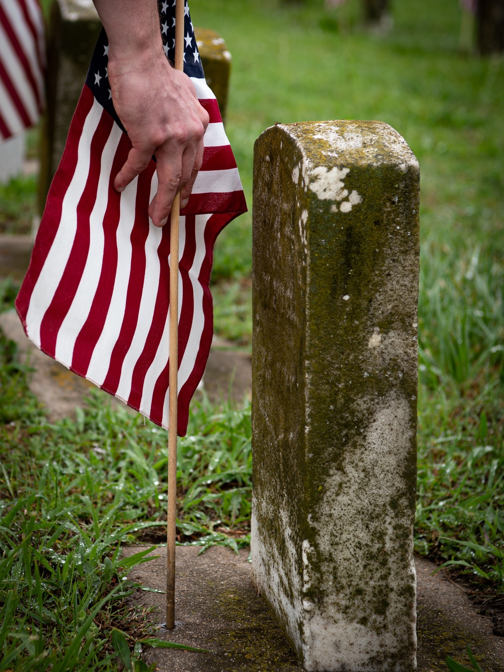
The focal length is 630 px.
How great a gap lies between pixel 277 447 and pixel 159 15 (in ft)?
3.64

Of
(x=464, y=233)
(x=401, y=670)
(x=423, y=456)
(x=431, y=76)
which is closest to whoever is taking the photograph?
(x=401, y=670)

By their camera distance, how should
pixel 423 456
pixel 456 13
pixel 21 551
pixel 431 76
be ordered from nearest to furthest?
1. pixel 21 551
2. pixel 423 456
3. pixel 431 76
4. pixel 456 13

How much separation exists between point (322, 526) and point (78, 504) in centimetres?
94

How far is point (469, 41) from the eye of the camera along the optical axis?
1645 cm

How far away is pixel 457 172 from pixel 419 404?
393cm

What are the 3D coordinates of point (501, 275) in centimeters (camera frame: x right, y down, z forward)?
(141, -34, 354)

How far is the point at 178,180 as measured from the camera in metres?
1.53

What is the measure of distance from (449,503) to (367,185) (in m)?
1.39

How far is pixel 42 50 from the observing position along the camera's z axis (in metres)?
3.93

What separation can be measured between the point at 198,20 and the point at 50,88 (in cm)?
916

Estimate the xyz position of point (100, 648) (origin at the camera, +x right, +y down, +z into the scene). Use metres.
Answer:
(-0.35, 0.71, 1.43)

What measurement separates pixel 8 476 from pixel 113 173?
1.15 m

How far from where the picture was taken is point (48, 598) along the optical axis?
5.20 ft

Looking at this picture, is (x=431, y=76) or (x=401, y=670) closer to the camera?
(x=401, y=670)

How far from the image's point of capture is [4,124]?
383cm

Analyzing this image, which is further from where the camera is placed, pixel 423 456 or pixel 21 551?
pixel 423 456

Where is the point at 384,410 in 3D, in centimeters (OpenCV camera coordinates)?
(29, 16, 135)

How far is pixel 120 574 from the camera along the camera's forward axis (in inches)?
66.0

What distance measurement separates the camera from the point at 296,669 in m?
1.40

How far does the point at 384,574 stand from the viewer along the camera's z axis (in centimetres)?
139

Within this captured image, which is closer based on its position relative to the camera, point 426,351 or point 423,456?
point 423,456

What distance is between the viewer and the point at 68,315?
5.42ft
